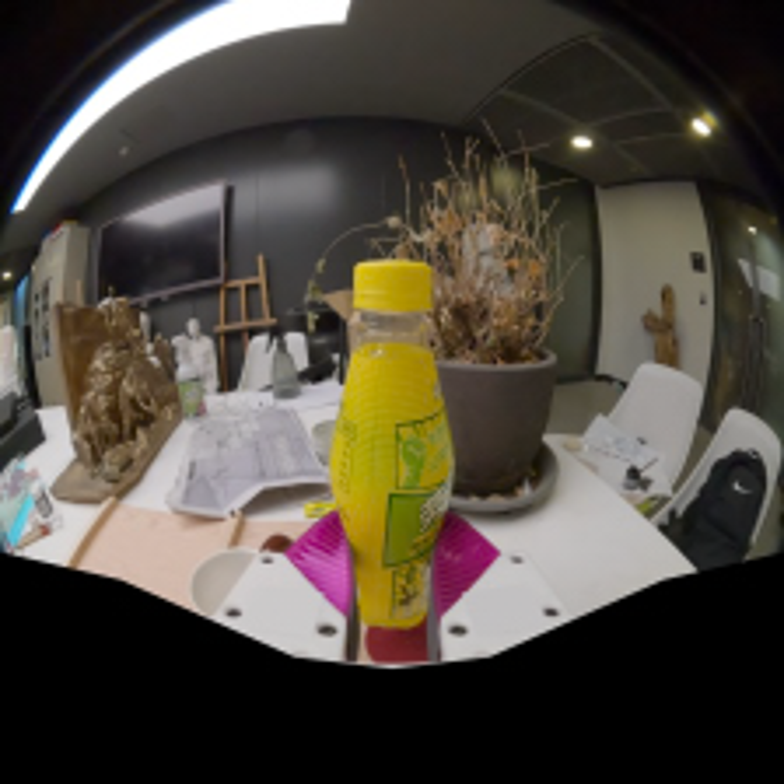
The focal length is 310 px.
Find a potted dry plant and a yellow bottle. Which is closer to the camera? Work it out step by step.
Potted dry plant: pixel (505, 404), depth ≈ 34.5 cm
Yellow bottle: pixel (390, 460), depth ≈ 10.0 cm
Depths: 10.0 < 34.5
Answer: yellow bottle
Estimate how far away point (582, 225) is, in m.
2.760
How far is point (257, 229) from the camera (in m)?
1.996
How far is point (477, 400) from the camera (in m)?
0.348
